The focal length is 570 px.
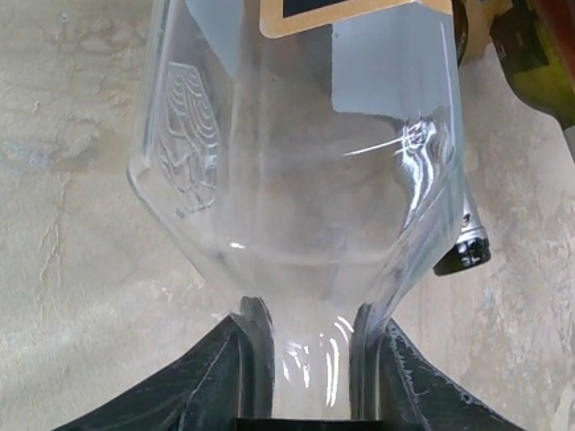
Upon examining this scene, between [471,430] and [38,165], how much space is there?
229 mm

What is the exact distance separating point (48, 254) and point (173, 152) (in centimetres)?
15.7

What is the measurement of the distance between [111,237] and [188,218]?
162mm

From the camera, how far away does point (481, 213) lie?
39.1 cm

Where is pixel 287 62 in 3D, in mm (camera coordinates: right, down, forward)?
(0, -29, 108)

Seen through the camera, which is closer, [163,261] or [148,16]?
[163,261]

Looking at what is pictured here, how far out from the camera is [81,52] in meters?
0.277

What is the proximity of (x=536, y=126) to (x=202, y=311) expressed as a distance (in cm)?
32.4

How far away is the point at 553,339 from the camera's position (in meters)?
0.399

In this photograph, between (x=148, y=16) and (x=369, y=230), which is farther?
(x=148, y=16)

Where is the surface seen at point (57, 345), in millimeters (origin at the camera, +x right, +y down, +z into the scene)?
(-93, 53, 240)

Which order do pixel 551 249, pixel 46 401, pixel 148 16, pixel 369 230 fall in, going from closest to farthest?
pixel 369 230 < pixel 46 401 < pixel 148 16 < pixel 551 249

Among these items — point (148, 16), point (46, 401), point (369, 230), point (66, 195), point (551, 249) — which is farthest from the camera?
point (551, 249)

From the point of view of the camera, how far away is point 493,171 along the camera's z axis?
16.12 inches

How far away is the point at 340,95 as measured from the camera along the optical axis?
10.4 cm

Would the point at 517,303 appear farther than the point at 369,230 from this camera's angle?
Yes

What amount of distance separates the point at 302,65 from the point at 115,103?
0.192 m

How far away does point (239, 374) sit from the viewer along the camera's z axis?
0.118 metres

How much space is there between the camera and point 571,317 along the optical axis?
1.363 ft

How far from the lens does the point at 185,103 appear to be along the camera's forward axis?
11.4 centimetres

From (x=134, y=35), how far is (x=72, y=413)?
178 mm

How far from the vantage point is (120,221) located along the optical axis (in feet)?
0.872

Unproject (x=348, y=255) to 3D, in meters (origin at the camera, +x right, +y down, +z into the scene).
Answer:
(0.011, 0.007, 0.103)
